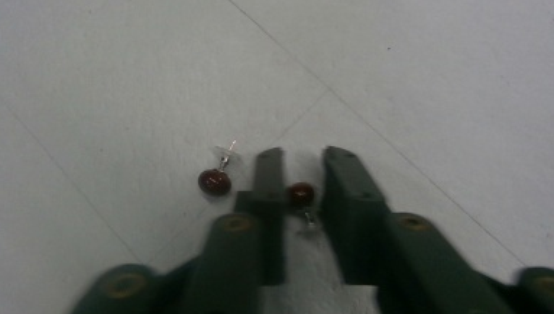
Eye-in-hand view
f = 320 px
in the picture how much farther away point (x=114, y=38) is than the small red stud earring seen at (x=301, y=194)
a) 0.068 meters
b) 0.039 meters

b) 0.039 meters

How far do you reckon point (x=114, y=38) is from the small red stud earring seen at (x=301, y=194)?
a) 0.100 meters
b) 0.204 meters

a) 0.100 meters

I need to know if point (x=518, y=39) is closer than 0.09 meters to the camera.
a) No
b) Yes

a) No

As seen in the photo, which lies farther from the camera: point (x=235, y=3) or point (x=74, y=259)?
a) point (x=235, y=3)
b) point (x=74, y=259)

a) point (x=235, y=3)

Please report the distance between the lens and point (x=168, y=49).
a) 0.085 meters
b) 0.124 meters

b) 0.124 meters

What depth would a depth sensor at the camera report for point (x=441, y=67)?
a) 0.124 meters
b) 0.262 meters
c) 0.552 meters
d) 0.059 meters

a) 0.124 meters

